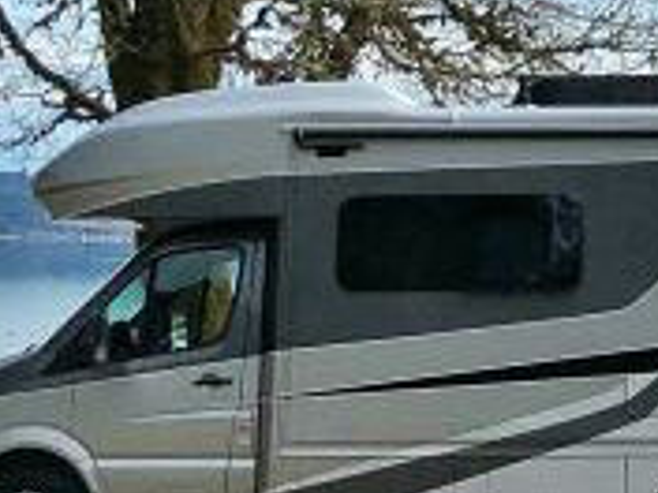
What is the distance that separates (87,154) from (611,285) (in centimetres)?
235

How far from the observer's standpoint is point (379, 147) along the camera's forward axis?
13.2m

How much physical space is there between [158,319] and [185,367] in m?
0.26

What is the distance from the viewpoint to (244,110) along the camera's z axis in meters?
13.4

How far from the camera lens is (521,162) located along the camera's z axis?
1303 cm

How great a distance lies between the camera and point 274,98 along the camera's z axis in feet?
44.0

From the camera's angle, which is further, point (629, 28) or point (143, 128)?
point (629, 28)

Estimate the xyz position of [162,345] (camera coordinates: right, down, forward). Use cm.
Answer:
(-69, 42, 1347)

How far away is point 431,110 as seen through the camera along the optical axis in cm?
1314

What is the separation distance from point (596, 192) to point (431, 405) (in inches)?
44.5

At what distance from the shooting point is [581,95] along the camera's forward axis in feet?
43.8

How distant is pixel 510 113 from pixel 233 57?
9.99 metres

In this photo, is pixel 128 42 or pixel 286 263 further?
pixel 128 42

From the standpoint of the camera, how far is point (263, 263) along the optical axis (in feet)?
43.6

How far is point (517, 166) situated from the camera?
42.7 feet

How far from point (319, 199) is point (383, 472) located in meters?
1.18

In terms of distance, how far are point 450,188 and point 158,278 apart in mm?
1346

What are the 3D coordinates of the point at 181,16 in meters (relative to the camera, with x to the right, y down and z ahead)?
(-1.02, -1.62, 22.29)

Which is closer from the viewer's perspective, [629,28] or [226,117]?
[226,117]

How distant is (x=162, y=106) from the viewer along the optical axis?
45.0ft

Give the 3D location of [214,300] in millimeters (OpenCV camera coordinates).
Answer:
(-471, 229, 13359)
